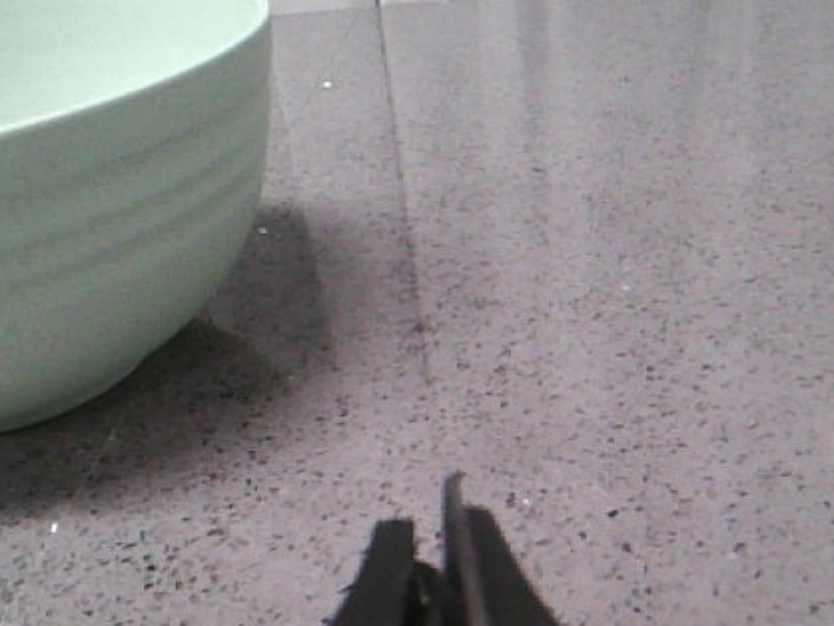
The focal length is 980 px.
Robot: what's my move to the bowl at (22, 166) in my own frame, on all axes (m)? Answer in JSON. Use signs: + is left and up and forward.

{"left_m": 0.086, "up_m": 0.029, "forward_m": 0.105}

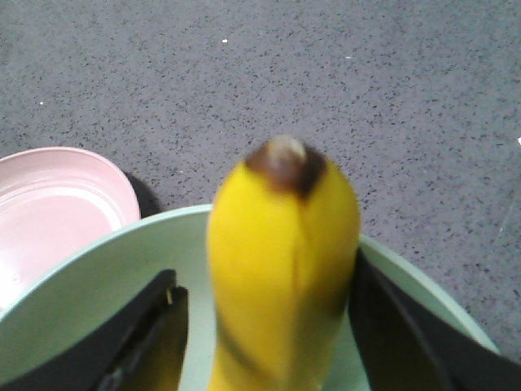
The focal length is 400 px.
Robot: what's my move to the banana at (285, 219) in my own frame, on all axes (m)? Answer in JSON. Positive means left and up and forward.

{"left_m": -0.003, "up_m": 0.034, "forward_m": -0.019}

